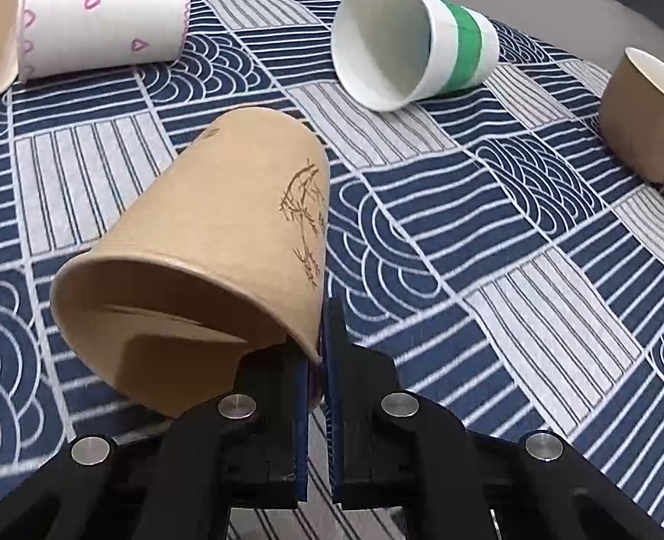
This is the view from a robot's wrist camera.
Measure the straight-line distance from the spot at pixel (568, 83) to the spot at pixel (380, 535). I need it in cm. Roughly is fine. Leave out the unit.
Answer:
38
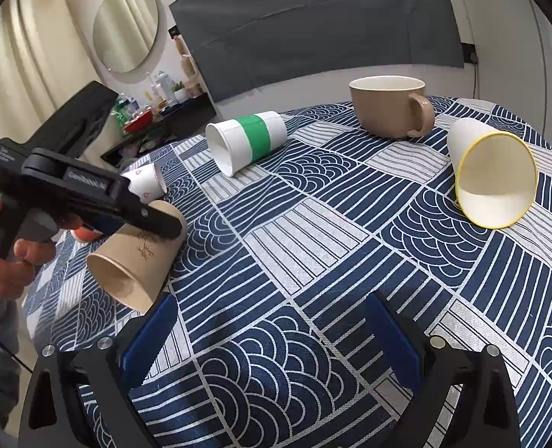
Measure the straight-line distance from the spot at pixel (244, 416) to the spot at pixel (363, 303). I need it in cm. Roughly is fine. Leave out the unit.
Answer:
9
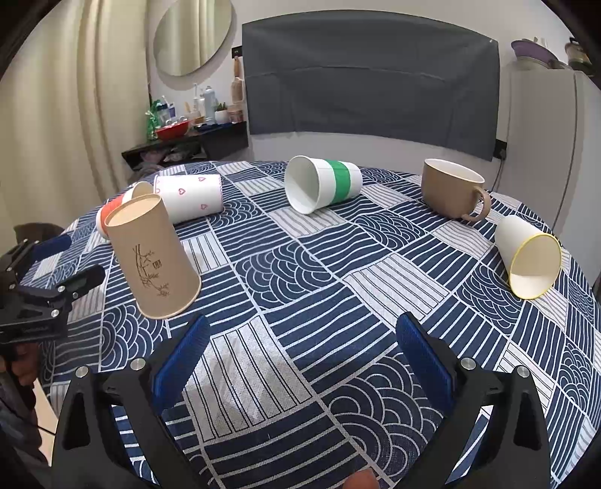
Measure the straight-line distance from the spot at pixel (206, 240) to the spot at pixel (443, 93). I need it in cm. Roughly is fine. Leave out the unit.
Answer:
101
